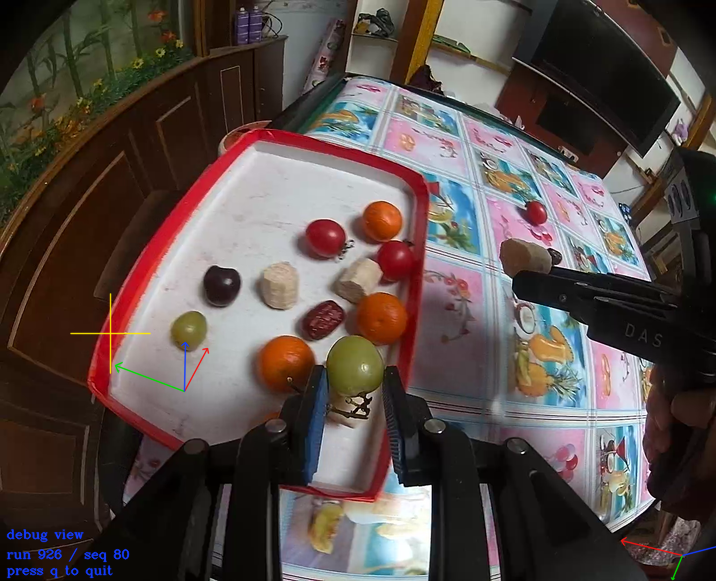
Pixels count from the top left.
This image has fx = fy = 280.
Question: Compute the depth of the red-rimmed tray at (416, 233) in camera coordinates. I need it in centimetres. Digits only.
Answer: 24.6

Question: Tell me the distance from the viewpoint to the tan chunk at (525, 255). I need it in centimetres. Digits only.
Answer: 15.6

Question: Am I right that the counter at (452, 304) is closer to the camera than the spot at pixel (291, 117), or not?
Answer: yes

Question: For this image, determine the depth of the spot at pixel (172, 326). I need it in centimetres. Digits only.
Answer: 15.2

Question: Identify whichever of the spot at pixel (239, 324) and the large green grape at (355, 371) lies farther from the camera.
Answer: spot at pixel (239, 324)

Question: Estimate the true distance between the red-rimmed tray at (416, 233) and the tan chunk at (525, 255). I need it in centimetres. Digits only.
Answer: 11.1

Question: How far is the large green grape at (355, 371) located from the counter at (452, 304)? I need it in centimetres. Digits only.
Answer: 14.8

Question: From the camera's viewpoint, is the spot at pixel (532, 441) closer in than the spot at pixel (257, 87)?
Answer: yes

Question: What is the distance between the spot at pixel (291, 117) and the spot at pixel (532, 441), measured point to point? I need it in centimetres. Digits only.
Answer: 50.8

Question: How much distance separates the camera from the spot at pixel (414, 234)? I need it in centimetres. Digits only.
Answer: 25.1

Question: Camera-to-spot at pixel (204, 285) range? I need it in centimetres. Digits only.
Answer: 17.0

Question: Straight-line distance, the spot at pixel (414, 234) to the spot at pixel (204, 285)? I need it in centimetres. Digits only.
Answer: 18.6

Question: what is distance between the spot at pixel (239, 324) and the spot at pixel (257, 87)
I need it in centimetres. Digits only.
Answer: 142.9

